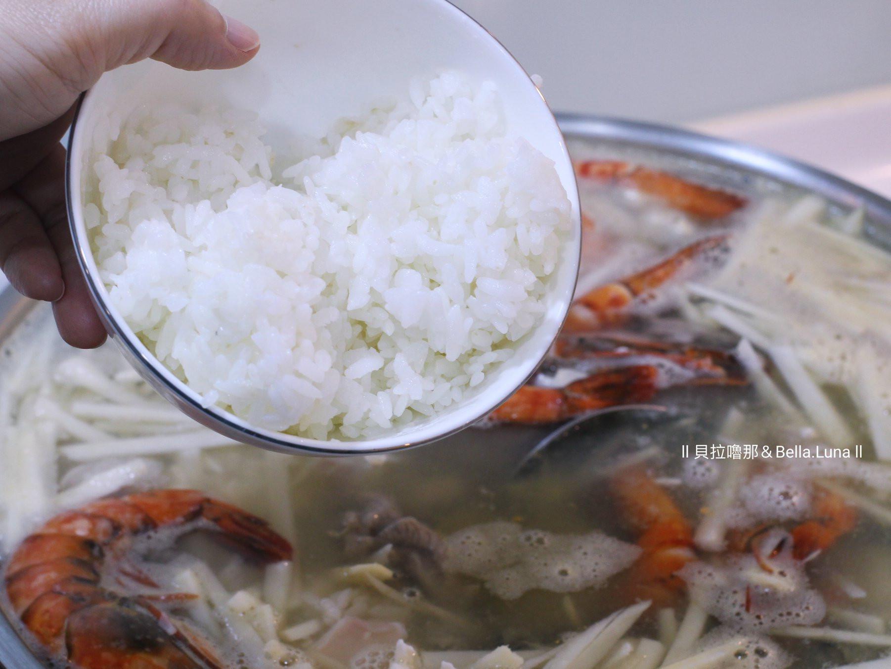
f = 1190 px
Given the bamboo shoot strip at 145,445 and the cooked white rice at 331,258, return the one closer to the camera.
A. the cooked white rice
B. the bamboo shoot strip
A. the cooked white rice
Quick sanity check: the spot at 58,353 more than 200 mm out from the camera?
A. No
B. Yes
B. Yes
Identify whichever of the spot at 413,206 and the spot at 658,160 lies farther from the camera.
A. the spot at 658,160
B. the spot at 413,206
A. the spot at 658,160
Based on this photo, what's the distance between the spot at 58,353 and the cooked white rice at 331,258?
A. 125 mm
B. 35 mm
C. 66 mm
A. 125 mm
From this vantage point, how far off is the spot at 61,291?
A. 154 mm
B. 619 mm
C. 1241 mm
D. 308 mm
D. 308 mm
